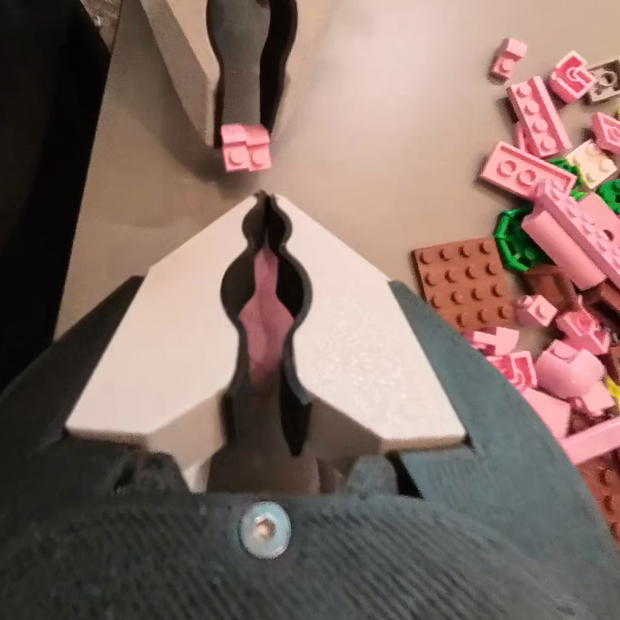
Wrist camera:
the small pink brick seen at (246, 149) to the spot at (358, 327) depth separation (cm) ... 4
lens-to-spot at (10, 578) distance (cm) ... 5
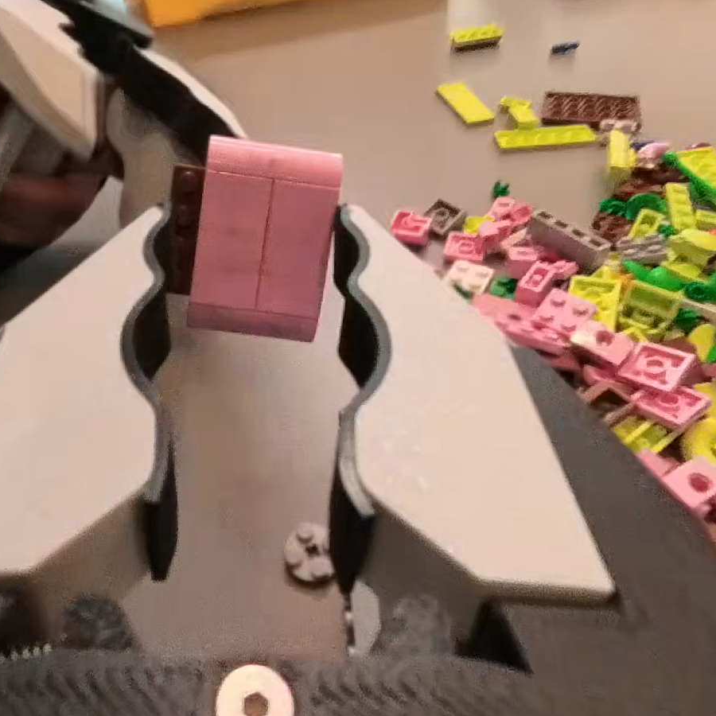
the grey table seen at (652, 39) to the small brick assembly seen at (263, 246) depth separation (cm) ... 28
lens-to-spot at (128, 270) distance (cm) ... 10
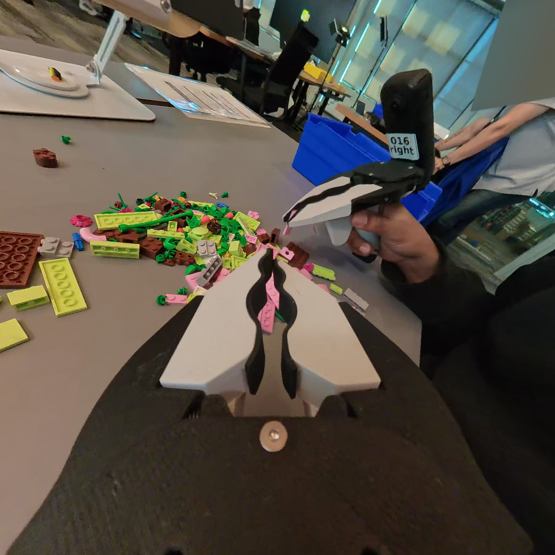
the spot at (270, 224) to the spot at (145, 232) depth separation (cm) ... 11
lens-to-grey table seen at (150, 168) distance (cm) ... 30
